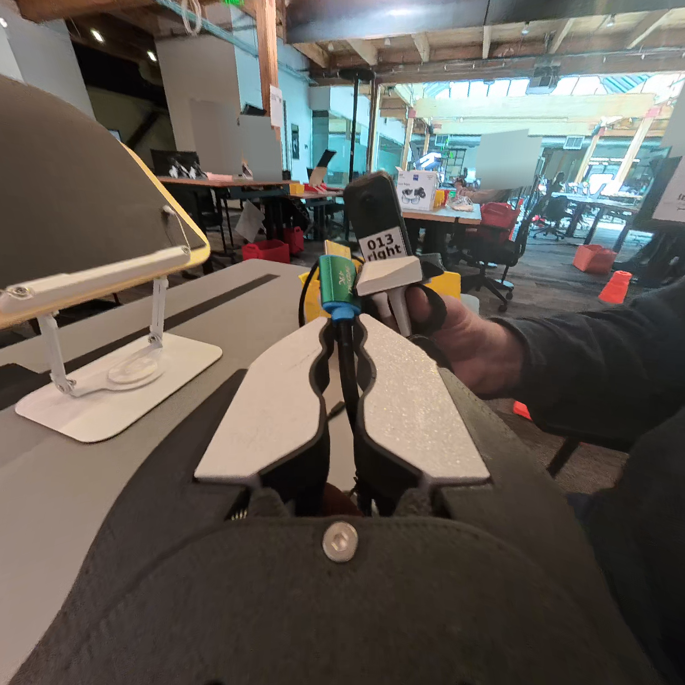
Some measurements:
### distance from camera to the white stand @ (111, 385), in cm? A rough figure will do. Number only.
41

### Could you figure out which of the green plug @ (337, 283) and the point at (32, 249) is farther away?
point at (32, 249)

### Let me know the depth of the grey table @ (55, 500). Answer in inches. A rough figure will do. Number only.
11

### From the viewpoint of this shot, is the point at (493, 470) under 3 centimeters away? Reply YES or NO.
NO

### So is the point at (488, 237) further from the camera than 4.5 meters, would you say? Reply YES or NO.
NO

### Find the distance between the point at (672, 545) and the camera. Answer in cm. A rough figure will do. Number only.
19

